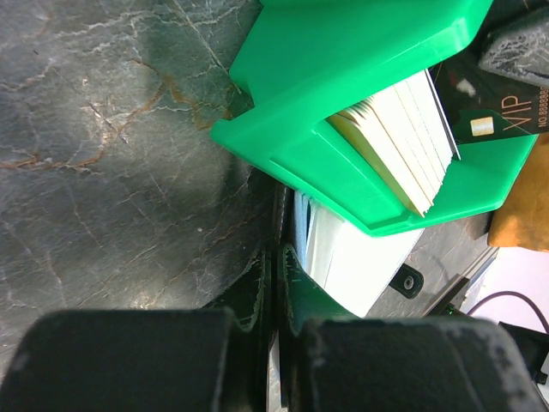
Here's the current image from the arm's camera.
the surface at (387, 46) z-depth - 3.0 inches.
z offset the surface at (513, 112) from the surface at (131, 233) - 0.9 inches.
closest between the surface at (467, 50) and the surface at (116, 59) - The surface at (116, 59).
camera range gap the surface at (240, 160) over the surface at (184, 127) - 0.9 inches.
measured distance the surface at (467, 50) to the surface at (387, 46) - 2.8 inches.
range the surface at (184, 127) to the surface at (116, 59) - 1.2 inches.
